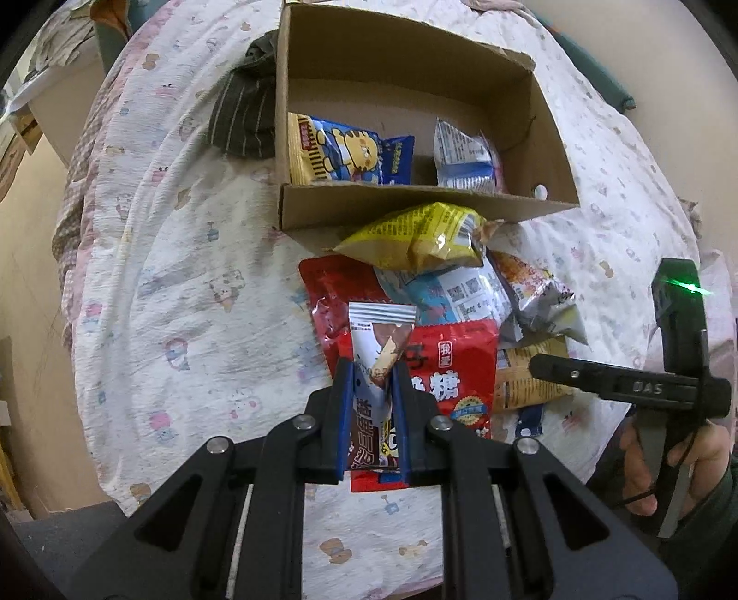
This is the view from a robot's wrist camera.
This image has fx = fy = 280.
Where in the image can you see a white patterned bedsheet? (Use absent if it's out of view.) (184, 286)
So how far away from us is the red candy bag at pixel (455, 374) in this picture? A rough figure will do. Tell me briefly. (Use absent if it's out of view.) The depth is 18 cm.
